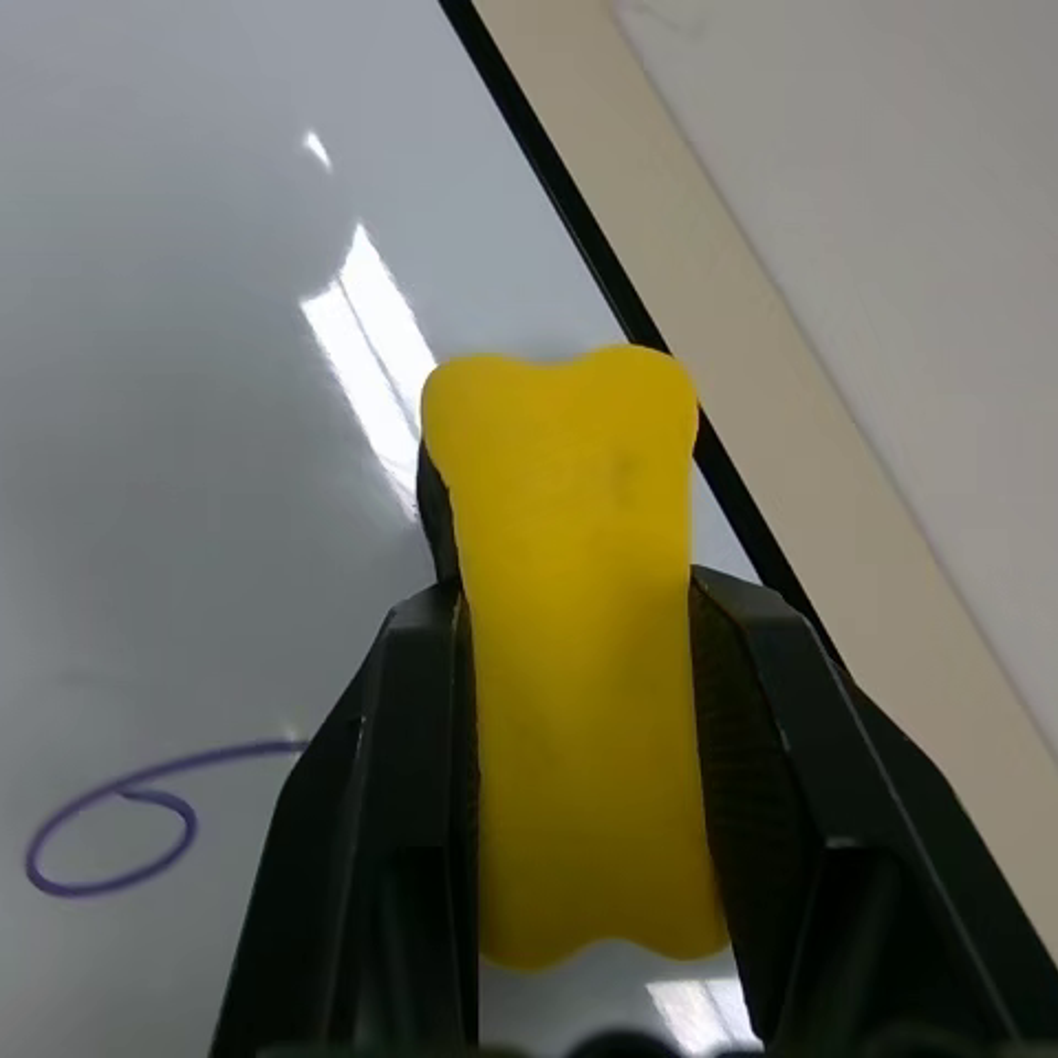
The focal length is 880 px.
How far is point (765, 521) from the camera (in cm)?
12.1
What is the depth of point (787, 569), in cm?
12.0
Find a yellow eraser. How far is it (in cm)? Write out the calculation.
Position in the image: (576, 660)
Edge pixels: (556, 362), (596, 942)
Span in pixels = sqrt((596 - 556)^2 + (942 - 362)^2) = 581 px
True span ≈ 6.1 cm
Depth = focal length * true span / span in pixels = 880 * 6.1 / 581 = 9.2 cm
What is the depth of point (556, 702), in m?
0.09
